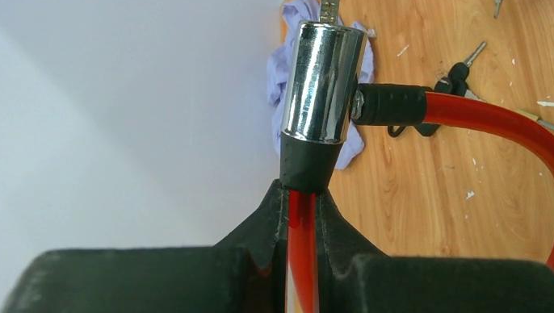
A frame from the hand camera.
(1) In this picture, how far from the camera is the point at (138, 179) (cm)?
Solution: 71.6
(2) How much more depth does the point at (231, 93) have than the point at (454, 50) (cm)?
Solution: 40.3
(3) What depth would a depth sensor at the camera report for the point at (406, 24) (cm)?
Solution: 53.8
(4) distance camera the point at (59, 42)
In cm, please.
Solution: 71.3
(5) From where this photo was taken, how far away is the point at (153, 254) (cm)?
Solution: 3.5
